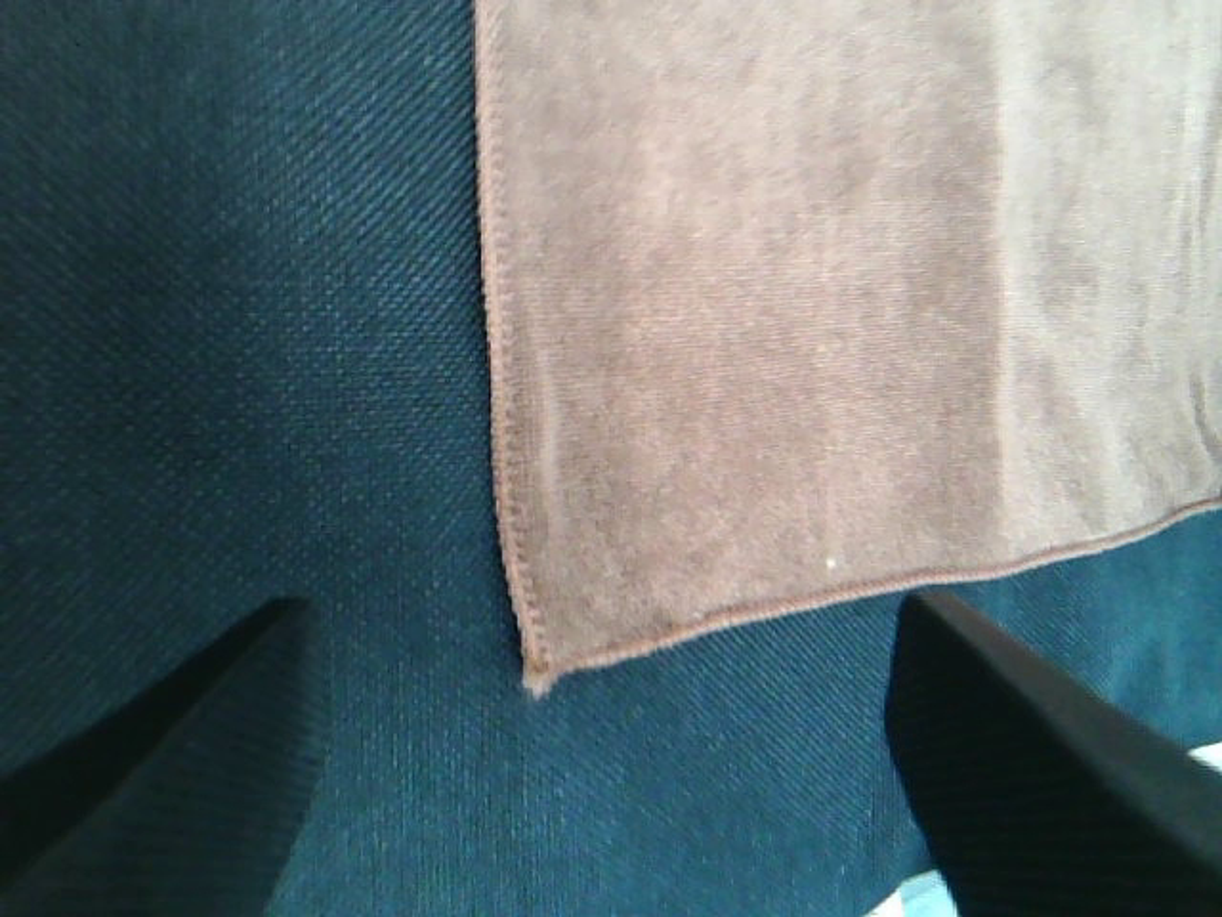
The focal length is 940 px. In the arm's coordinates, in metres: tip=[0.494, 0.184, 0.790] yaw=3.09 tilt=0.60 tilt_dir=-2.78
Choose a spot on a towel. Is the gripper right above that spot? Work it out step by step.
Towel: at (802, 308)
Going straight down, the gripper lands at: (422, 549)
Offset right in the image ≈ 0.100 m
Offset up in the image ≈ 0.044 m
Image right, in the arm's axes = (cos(yaw), sin(yaw)) = (cos(3.09), sin(3.09)) = (-0.999, 0.052)
Image up, in the arm's axes = (-sin(yaw), cos(yaw)) = (-0.052, -0.999)
Move = offset right · image right + offset up · image up = 0.100 · (-0.999, 0.052) + 0.044 · (-0.052, -0.999) = (-0.102, -0.039) m
New position = tip + move = (0.494, 0.184) + (-0.102, -0.039) = (0.392, 0.145) m
Distance to move = √((-0.102)² + (-0.039)²) = 0.109 m
Lined up (within 0.02 m)? 0.109 ≥ 0.02, so no
